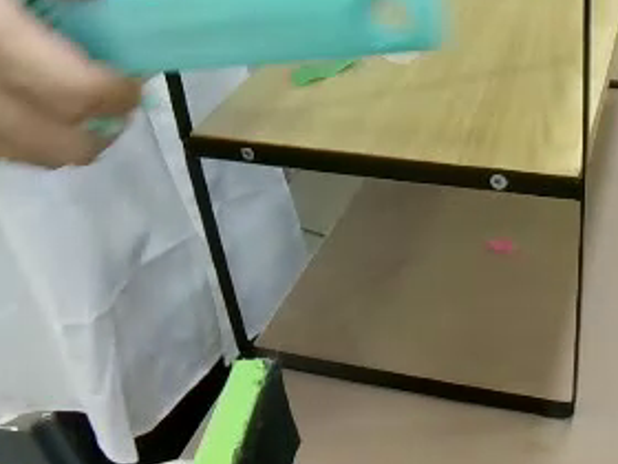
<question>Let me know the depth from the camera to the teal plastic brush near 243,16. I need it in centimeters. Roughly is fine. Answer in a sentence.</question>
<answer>The teal plastic brush near 243,16 sits 25 centimetres from the camera.</answer>
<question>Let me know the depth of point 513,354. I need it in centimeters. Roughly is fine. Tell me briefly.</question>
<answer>Point 513,354 sits 47 centimetres from the camera.</answer>
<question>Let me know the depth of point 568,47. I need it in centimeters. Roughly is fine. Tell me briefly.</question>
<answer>Point 568,47 sits 43 centimetres from the camera.</answer>
